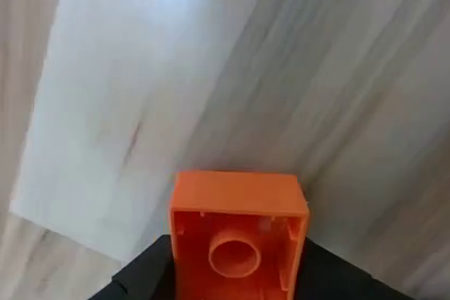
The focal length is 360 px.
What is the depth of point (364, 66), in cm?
8.7
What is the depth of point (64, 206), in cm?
11.6
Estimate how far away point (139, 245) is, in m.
0.120
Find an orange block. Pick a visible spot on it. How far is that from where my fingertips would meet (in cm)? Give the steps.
Where the fingertips would meet: at (227, 252), depth ~ 11.0 cm
Orange block: at (239, 212), depth ~ 7.9 cm
Forward = object depth - fingertip depth = 7.9 - 11.0 = -3.1 cm
Right of the fingertips ~ 0.0 cm
Down from the fingertips ~ -1.4 cm
Straight-line distance = sqrt(forward**2 + right**2 + down**2) = sqrt((-3.1)**2 + 0.0**2 + (-1.4)**2) = 3.4 cm
